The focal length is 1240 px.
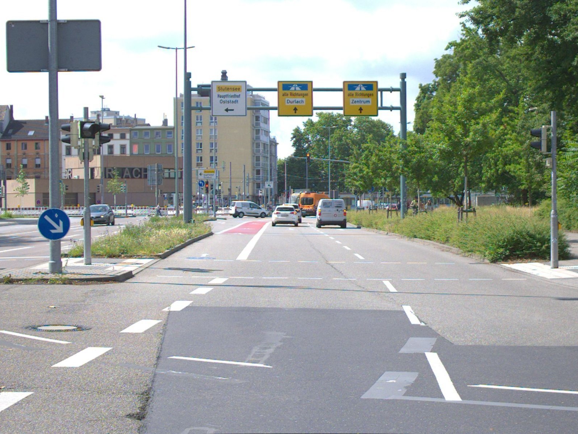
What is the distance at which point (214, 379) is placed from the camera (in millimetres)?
10153

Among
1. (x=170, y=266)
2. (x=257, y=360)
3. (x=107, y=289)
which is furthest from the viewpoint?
(x=170, y=266)

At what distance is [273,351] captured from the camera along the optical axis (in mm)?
12032

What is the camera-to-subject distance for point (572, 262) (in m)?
28.5

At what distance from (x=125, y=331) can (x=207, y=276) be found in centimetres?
999

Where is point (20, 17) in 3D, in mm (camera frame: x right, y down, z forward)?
(-4982, -3672, 23027)

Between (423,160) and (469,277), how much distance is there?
30289mm

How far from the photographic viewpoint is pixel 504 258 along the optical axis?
30.6m

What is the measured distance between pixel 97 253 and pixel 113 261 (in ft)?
1.30

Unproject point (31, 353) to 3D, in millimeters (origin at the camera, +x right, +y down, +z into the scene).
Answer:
(-2447, 1293, 11814)

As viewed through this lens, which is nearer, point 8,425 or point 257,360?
point 8,425

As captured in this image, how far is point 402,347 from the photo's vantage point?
41.5ft

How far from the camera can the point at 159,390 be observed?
974cm

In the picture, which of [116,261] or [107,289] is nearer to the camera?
[107,289]

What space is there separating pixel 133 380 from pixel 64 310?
631 cm

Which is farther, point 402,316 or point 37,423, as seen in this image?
point 402,316

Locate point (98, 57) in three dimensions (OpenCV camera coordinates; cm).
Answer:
(-356, -295, 2313)

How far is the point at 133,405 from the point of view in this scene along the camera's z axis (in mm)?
8952

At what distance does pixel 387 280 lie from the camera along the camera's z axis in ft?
76.6

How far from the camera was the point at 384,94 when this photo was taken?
61.4 m

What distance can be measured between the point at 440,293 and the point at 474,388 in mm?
10740

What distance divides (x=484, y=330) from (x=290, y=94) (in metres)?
47.4

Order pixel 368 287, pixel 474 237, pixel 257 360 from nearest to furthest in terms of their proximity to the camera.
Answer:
pixel 257 360 < pixel 368 287 < pixel 474 237
